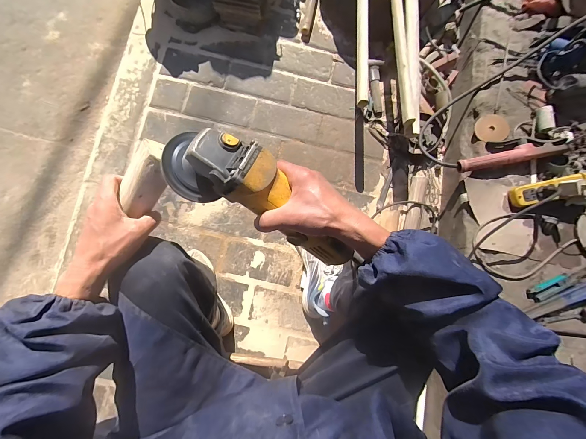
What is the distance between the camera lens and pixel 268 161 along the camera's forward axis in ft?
1.05

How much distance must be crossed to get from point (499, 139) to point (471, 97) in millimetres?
176

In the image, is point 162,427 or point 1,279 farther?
point 1,279

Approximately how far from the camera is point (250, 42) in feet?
3.31

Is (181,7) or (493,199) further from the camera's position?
(181,7)

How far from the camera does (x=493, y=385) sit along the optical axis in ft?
0.77

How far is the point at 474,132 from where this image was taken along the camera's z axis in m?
0.86

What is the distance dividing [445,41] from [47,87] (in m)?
1.64

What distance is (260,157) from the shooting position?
0.31 metres

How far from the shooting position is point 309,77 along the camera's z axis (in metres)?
1.00

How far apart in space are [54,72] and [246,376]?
4.911 ft

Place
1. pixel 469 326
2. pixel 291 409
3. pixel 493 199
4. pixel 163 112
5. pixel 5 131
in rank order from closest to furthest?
pixel 469 326, pixel 291 409, pixel 493 199, pixel 163 112, pixel 5 131

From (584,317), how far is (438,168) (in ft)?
1.87

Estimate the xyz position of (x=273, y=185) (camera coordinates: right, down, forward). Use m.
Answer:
(-0.024, -0.042, 0.324)

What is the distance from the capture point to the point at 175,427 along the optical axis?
0.35 meters

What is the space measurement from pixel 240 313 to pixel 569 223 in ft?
3.34

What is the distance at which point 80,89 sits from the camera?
1149 mm

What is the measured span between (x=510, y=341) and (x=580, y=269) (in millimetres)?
765

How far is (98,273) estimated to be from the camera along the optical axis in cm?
33.0

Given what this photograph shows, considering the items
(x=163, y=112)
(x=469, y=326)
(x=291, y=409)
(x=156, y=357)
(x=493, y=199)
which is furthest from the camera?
(x=163, y=112)

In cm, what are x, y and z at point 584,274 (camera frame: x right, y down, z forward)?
(80.9, 15.3, 73.6)

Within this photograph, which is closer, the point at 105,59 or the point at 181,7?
the point at 181,7

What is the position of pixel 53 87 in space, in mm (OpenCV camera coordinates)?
(-1033, -570, 1145)
